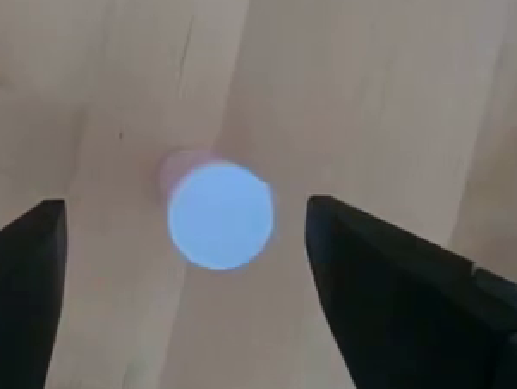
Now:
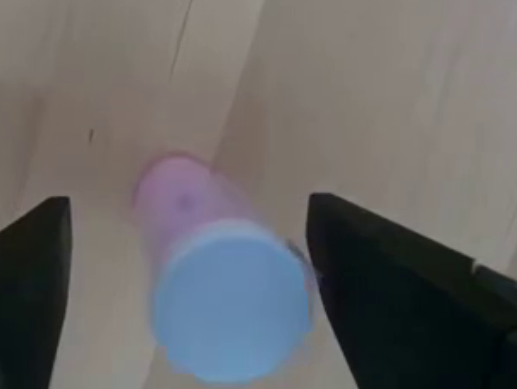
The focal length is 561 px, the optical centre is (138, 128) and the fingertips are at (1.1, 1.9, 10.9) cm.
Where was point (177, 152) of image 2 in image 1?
[184, 146]
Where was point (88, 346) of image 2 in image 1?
[123, 303]
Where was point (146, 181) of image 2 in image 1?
[162, 170]
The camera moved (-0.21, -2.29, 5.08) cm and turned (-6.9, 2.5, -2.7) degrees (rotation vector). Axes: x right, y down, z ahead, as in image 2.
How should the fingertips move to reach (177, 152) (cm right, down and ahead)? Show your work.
Match in image 1: (184, 146)
Lens distortion: small
Without the rotation = (184, 146) rotated by (6.9, -2.5, 2.7) degrees = (160, 80)
Parallax in y = 80 - 152 = -72 px
Pixels from centre = 80 - 128 = -48 px
Depth = (focal length × move down - pixels from centre × move ahead) / parallax = (561 × (-2.29) - (-48) × 5.08) / (-72) = (-1284.69 - (-243.84)) / (-72) = -1040.85 / (-72) = 14.5 cm
Right of the camera = (x - centre x) × depth / focal length = (177 - 138) × 14.5 / 561 = 1.0 cm
Down from the camera = (y - centre y) × depth / focal length = (152 - 128) × 14.5 / 561 = 0.6 cm
Offset = (right, down, depth) - fingertips = (1.0, 0.6, 14.5) - (1.1, 1.9, 10.9) = (-0.1, -1.3, 3.6) cm
Between the fingers? no
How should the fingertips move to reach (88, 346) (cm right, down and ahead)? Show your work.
Match in image 1: (123, 303)
Lens distortion: small
Without the rotation = (123, 303) rotated by (6.9, -2.5, 2.7) degrees = (93, 230)
Parallax in y = 230 - 346 = -116 px
Pixels from centre = 230 - 128 = 102 px
Depth = (focal length × move down - pixels from centre × move ahead) / parallax = (561 × (-2.29) - 102 × 5.08) / (-116) = (-1284.69 - 518.16) / (-116) = -1802.85 / (-116) = 15.5 cm
Right of the camera = (x - centre x) × depth / focal length = (88 - 138) × 15.5 / 561 = -1.4 cm
Down from the camera = (y - centre y) × depth / focal length = (346 - 128) × 15.5 / 561 = 6.0 cm
Offset = (right, down, depth) - fingertips = (-1.4, 6.0, 15.5) - (1.1, 1.9, 10.9) = (-2.5, 4.1, 4.6) cm
Between the fingers? no
